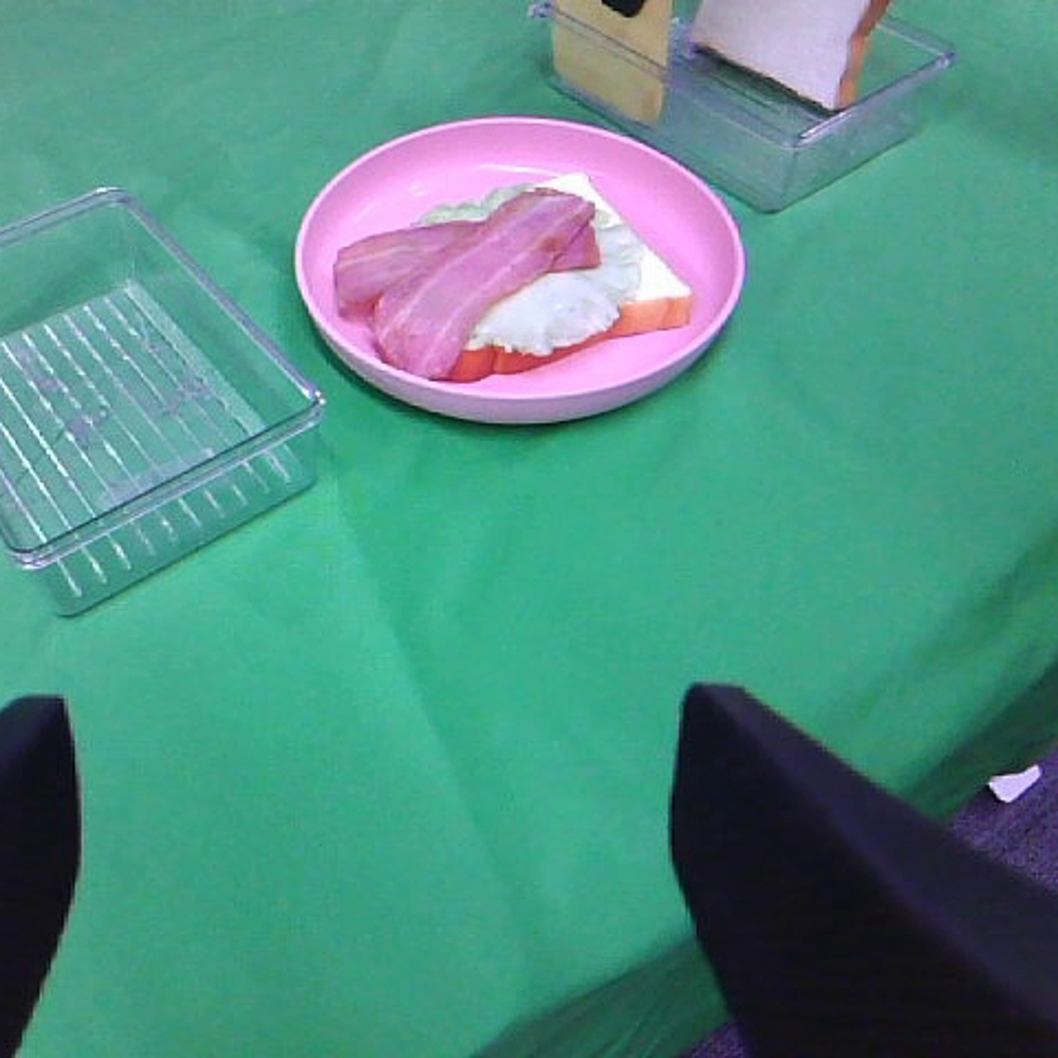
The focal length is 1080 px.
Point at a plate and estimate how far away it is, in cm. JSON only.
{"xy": [422, 170], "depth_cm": 58.0}
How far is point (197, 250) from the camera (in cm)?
57.6
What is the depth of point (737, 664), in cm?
40.3
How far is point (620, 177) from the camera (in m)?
0.567
